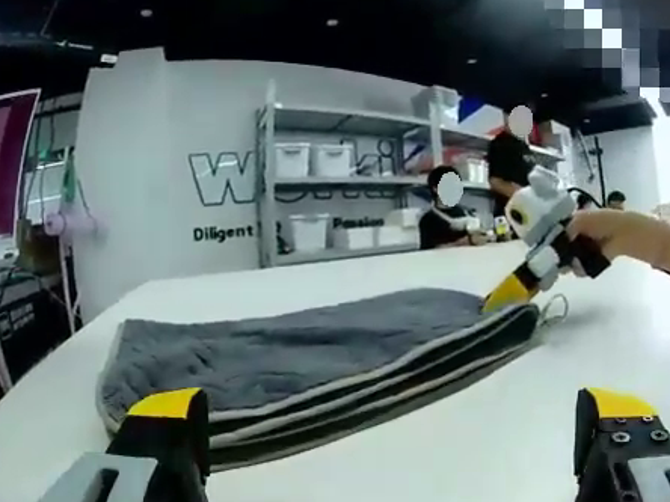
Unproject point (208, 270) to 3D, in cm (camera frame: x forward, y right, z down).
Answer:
(262.0, -109.7, 16.3)

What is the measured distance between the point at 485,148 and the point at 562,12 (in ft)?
6.717

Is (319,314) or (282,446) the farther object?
(319,314)

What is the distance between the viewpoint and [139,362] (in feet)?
0.577

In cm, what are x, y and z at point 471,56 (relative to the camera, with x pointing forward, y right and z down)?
(279.6, 139.5, -215.6)

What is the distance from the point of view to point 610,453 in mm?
46

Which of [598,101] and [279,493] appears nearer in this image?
[279,493]

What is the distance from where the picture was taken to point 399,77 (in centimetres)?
328.0

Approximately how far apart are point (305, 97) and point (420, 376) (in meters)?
3.151

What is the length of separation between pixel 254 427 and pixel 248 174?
9.132 ft

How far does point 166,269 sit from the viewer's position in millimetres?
2456

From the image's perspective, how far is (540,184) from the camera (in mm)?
320

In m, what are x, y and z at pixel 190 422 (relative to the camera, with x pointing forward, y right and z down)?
(0.090, -0.051, 0.057)

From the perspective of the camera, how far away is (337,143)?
3.022 m

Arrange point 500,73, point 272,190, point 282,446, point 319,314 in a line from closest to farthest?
point 282,446, point 319,314, point 272,190, point 500,73

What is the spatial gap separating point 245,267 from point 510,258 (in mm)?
2302

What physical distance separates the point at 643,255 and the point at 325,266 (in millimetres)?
920

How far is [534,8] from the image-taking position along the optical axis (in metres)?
1.846

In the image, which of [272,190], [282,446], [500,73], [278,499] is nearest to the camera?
[278,499]

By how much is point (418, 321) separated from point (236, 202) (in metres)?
2.654

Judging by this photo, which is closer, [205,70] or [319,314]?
[319,314]

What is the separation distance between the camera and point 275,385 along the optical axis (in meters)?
0.179

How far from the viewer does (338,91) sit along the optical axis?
3025 millimetres
